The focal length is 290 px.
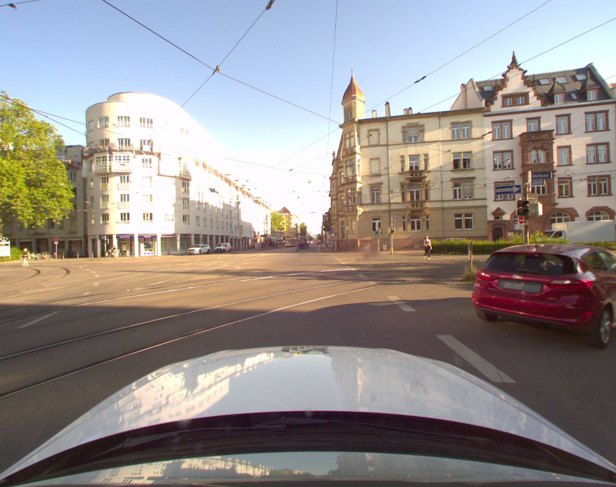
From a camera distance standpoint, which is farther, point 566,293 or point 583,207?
point 583,207

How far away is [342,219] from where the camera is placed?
46.0 meters

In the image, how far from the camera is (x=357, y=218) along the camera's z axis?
3914cm

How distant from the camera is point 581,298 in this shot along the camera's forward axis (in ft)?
13.3

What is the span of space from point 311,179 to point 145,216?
26.5 metres

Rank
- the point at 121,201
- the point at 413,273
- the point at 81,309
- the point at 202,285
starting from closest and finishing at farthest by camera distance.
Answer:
1. the point at 81,309
2. the point at 202,285
3. the point at 413,273
4. the point at 121,201

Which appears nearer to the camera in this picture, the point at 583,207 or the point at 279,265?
the point at 279,265

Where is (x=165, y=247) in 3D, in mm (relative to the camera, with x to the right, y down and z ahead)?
(-23580, 674, 46543)

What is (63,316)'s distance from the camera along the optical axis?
6059 millimetres

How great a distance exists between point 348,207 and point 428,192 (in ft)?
34.6

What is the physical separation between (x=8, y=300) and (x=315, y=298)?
354 inches

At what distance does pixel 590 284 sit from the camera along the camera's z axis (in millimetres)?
4213

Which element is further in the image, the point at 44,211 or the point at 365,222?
the point at 44,211

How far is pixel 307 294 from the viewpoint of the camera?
8.09 m

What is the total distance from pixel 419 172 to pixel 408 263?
24.1 m

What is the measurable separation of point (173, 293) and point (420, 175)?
3502cm

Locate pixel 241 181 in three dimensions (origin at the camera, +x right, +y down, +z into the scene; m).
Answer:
(-18.32, -16.65, 76.87)

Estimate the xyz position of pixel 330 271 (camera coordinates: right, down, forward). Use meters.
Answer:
(1.06, 1.34, 13.89)

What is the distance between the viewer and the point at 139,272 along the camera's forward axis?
16.4 metres

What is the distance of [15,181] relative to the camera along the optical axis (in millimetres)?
33107

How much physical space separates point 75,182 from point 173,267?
4500 centimetres

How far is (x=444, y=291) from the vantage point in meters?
8.25

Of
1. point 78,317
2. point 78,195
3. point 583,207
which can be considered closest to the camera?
point 78,317
